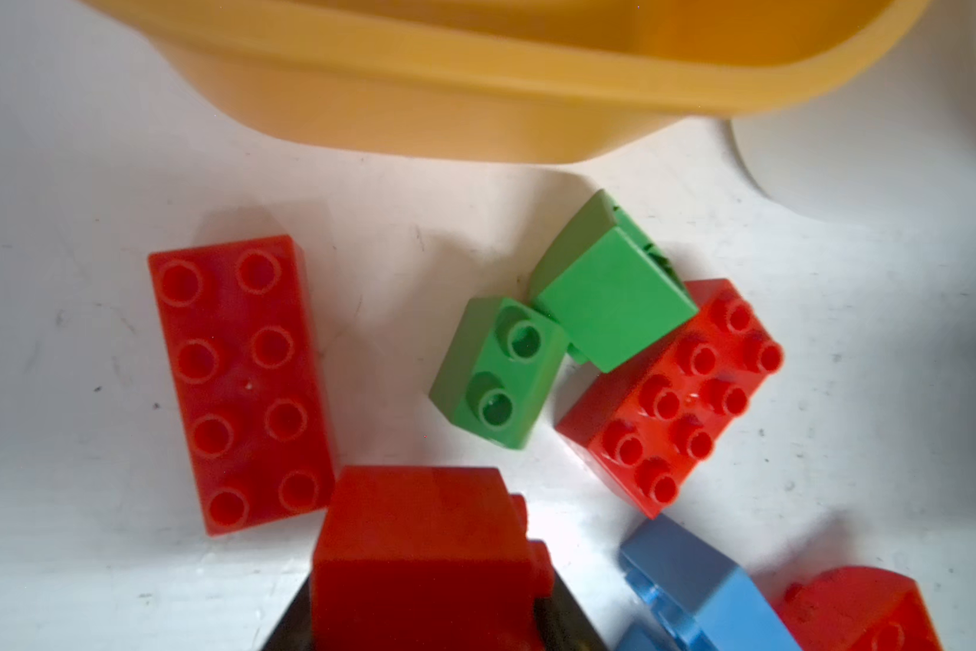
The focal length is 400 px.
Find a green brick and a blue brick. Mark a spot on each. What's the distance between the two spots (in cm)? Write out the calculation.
Green brick: pixel (508, 347), depth ≈ 9.2 cm
Blue brick: pixel (709, 605), depth ≈ 10.9 cm
Offset in the image plane ≈ 8.8 cm
Depth offset = 10.9 − 9.2 = 1.7 cm
Straight-line distance = √(offset in the image plane² + depth offset²) = √(8.8² + 1.7²) = 9.0 cm
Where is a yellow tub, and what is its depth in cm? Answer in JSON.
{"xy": [500, 79], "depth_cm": 5.3}
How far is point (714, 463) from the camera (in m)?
0.143
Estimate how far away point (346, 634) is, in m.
0.070
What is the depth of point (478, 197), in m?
0.120
